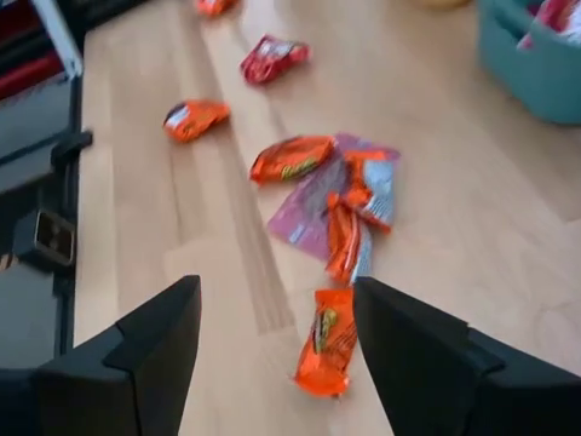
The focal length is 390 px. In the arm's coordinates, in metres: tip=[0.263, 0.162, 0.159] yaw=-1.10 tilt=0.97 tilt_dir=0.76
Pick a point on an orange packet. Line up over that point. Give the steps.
Orange packet: at (328, 350)
Spot straight below the gripper: (364, 384)
Error right in the image ≈ -0.015 m
Error up in the image ≈ 0.017 m
Image right, in the arm's axes = (cos(yaw), sin(yaw)) = (cos(-1.10), sin(-1.10)) = (0.454, -0.891)
Image up, in the arm's axes = (-sin(yaw), cos(yaw)) = (0.891, 0.454)
Move = error right × image right + error up × image up = -0.015 × (0.454, -0.891) + 0.017 × (0.891, 0.454) = (0.008, 0.021) m
New position = tip + move = (0.263, 0.162) + (0.008, 0.021) = (0.271, 0.183) m
Distance to move = √(0.008² + 0.021²) = 0.022 m
Already lined up (within 0.02 m)? 0.022 ≥ 0.02, so no
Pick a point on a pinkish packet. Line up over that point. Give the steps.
Pinkish packet: at (298, 222)
Spot straight below the gripper: (364, 384)
Error right in the image ≈ -0.033 m
Error up in the image ≈ 0.123 m
Image right, in the arm's axes = (cos(yaw), sin(yaw)) = (cos(-1.10), sin(-1.10)) = (0.454, -0.891)
Image up, in the arm's axes = (-sin(yaw), cos(yaw)) = (0.891, 0.454)
Move = error right × image right + error up × image up = -0.033 × (0.454, -0.891) + 0.123 × (0.891, 0.454) = (0.095, 0.085) m
New position = tip + move = (0.263, 0.162) + (0.095, 0.085) = (0.358, 0.247) m
Distance to move = √(0.095² + 0.085²) = 0.127 m
Already lined up (within 0.02 m)? 0.127 ≥ 0.02, so no
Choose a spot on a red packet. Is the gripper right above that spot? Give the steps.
Red packet: at (277, 53)
Spot straight below the gripper: (364, 384)
Error right in the image ≈ -0.035 m
Error up in the image ≈ 0.320 m
Image right, in the arm's axes = (cos(yaw), sin(yaw)) = (cos(-1.10), sin(-1.10)) = (0.454, -0.891)
Image up, in the arm's axes = (-sin(yaw), cos(yaw)) = (0.891, 0.454)
Move = error right × image right + error up × image up = -0.035 × (0.454, -0.891) + 0.320 × (0.891, 0.454) = (0.269, 0.176) m
New position = tip + move = (0.263, 0.162) + (0.269, 0.176) = (0.532, 0.338) m
Distance to move = √(0.269² + 0.176²) = 0.321 m
Lined up (within 0.02 m)? 0.321 ≥ 0.02, so no
